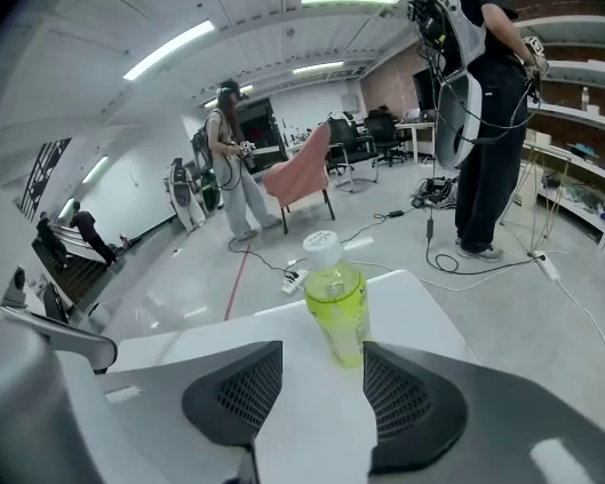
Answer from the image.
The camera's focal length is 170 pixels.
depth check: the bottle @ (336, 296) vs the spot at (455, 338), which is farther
The spot at (455, 338)
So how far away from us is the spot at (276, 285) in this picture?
110.0 centimetres
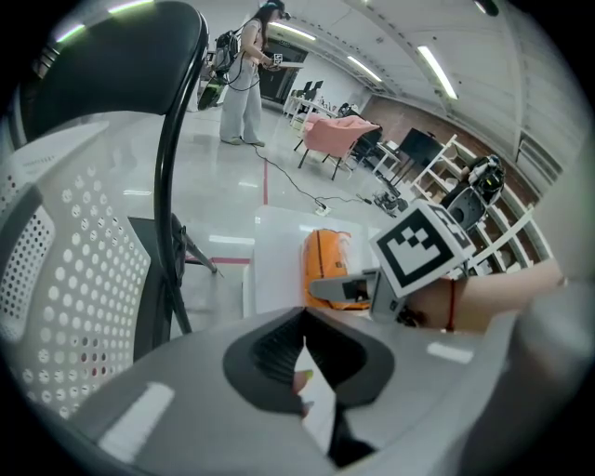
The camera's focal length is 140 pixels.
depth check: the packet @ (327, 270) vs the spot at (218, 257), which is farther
The spot at (218, 257)
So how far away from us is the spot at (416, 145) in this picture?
249.3 centimetres
